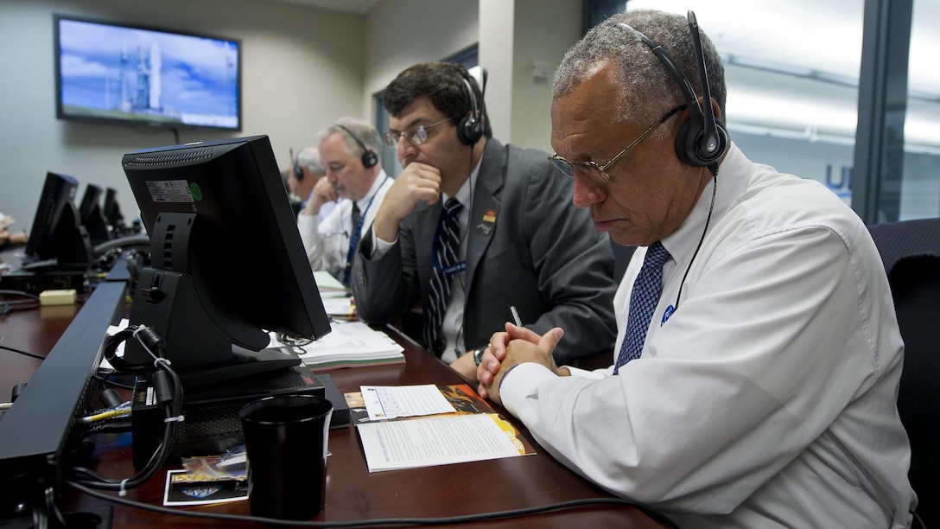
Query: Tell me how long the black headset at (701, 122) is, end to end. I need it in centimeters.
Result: about 19 centimetres
